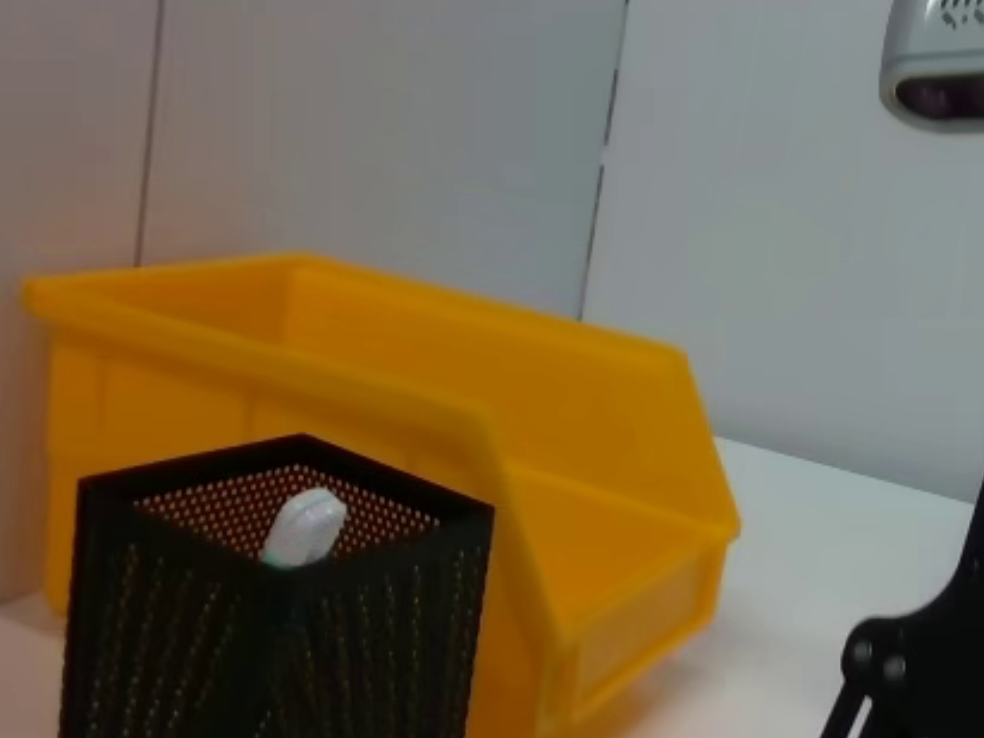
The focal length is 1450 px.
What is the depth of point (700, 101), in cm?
91.5
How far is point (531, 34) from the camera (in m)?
0.813
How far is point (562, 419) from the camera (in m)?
0.559
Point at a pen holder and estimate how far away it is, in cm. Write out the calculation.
Pixel: (254, 708)
Opposite edges: (68, 636), (471, 666)
Size in pixels = √((471 − 68)² + (666 − 636)²) = 404 px
True size ≈ 9.6 cm
Depth = focal length × true size ÷ size in pixels = 1450 × 9.6 ÷ 404 = 34.5 cm
